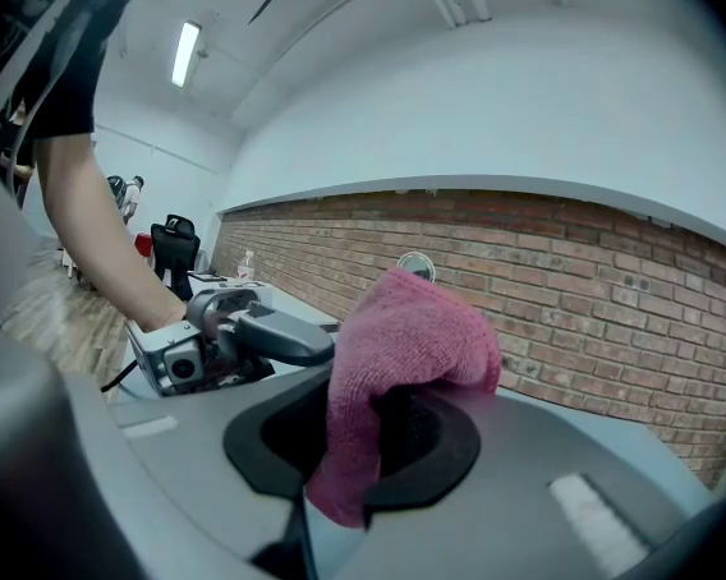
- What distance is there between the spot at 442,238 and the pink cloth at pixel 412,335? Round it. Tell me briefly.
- Close to 0.73 m.
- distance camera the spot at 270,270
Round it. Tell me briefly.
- 1.47 m, roughly.
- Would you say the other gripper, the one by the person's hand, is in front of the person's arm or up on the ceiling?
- In front of the arm
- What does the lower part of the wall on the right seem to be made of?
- Brick
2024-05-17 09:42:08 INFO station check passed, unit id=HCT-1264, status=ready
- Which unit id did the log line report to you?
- HCT-1264
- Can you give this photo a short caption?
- Pink cloth by a brick wall
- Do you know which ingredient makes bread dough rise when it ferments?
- Yeast
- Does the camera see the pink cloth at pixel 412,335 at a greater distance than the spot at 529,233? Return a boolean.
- False
